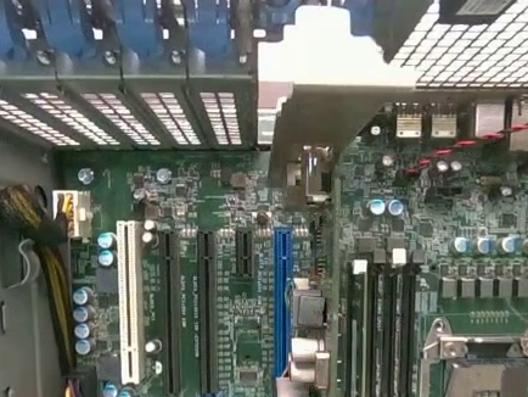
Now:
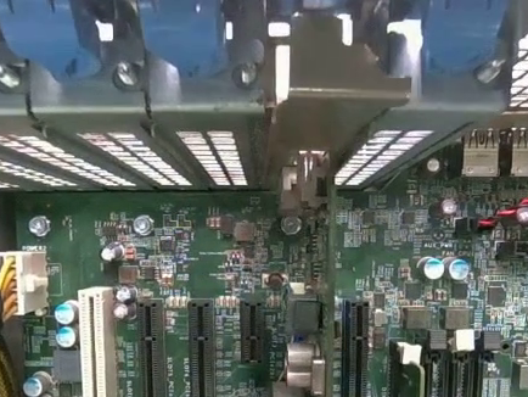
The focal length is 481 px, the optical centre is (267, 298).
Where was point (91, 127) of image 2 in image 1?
[151, 88]
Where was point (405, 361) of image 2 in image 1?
[356, 272]
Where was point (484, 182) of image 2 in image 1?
[416, 144]
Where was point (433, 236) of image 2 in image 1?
[378, 184]
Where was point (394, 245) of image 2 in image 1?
[350, 191]
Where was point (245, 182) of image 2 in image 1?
[240, 141]
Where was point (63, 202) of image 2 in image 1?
[103, 158]
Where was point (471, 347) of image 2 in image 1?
[403, 261]
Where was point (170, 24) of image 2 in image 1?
[204, 30]
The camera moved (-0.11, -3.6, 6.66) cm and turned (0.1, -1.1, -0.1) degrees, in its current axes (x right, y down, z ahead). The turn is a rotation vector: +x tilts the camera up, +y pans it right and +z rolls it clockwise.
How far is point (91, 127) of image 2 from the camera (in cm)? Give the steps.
Same point in image 1: (151, 88)
Lens distortion: small
With the camera's turn undone = (151, 88) rotated by (-0.1, 1.1, 0.1) degrees = (161, 90)
Shift in x = 161 − 91 = 70 px
Pixels from centre = 161 − 267 = -106 px
Depth = (focal length × move right − pixels from centre × move ahead) ÷ shift = (481 × (-0.11) − (-106) × 6.66) ÷ 70 = (-52.91 − (-705.96)) ÷ 70 = 653.05 ÷ 70 = 9.3 cm
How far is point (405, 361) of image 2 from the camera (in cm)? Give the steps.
Same point in image 1: (356, 272)
Lens distortion: small
With the camera's turn undone = (356, 272) rotated by (-0.1, 1.1, 0.1) degrees = (366, 273)
Shift in y = 273 − 361 = -88 px
Pixels from centre = 273 − 298 = -25 px
Depth = (focal length × move down − pixels from centre × move ahead) ÷ shift = (481 × (-3.6) − (-25) × 6.66) ÷ (-88) = (-1731.6 − (-166.5)) ÷ (-88) = -1565.1 ÷ (-88) = 17.8 cm
